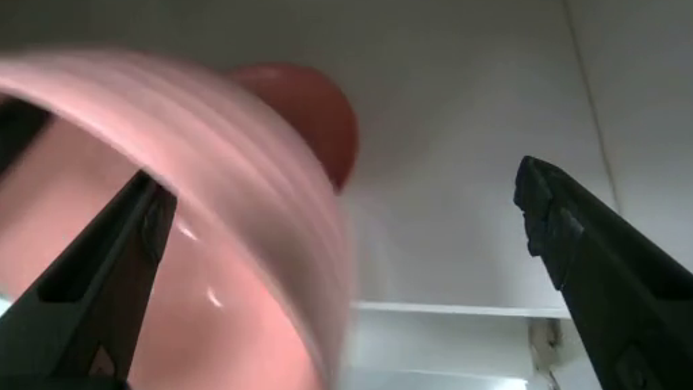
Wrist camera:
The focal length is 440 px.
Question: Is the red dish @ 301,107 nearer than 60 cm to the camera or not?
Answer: Yes.

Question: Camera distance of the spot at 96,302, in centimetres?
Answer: 7.3

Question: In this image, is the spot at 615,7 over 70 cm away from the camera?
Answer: No.

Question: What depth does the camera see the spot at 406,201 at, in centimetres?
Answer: 28.7

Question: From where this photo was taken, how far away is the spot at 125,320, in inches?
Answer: 3.4

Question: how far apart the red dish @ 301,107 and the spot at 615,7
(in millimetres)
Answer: 210

